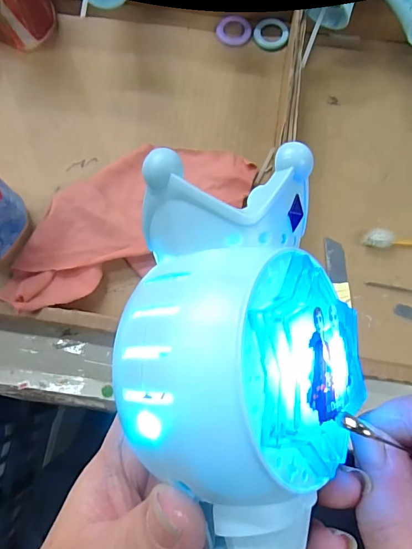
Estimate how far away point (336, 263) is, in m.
0.398
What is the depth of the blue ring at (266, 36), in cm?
45.4
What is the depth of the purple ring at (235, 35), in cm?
45.7
